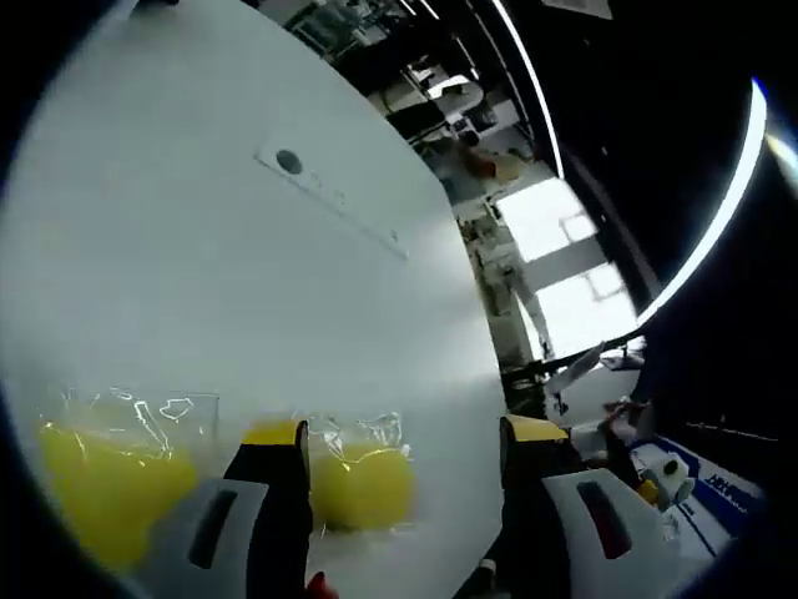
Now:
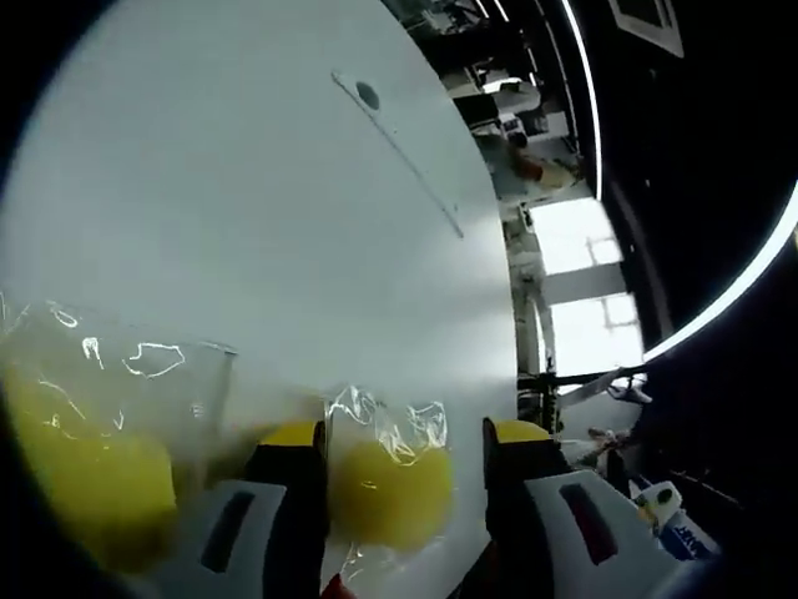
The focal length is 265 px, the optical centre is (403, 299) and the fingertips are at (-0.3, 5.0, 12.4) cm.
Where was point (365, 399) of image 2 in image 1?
[321, 419]
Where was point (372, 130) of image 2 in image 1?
[296, 193]
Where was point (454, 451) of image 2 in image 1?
[416, 451]
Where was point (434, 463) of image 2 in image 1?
[390, 462]
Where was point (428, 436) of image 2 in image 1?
[380, 440]
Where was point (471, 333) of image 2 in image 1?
[438, 345]
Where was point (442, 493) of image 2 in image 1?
[400, 484]
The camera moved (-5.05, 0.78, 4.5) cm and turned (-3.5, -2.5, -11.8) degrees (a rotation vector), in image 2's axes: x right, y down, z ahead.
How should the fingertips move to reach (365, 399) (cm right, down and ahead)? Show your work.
Same point in image 1: (321, 419)
Lens distortion: too large to triangulate
Depth by eye ≈ 15.8 cm
Right of the camera ≈ -2.5 cm
Down from the camera ≈ 6.4 cm
Offset = (right, down, depth) - fingertips = (-2.5, 6.4, 15.8) - (-0.3, 5.0, 12.4) = (-2.2, 1.4, 3.4) cm
Is that point where the fingertips would close? no
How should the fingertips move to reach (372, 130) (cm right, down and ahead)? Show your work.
Same point in image 1: (296, 193)
Lens distortion: too large to triangulate
Depth by eye ≈ 21.6 cm
Right of the camera ≈ -3.0 cm
Down from the camera ≈ -16.2 cm
Offset = (right, down, depth) - fingertips = (-3.0, -16.2, 21.6) - (-0.3, 5.0, 12.4) = (-2.7, -21.2, 9.2) cm
Is that point where the fingertips would close? no
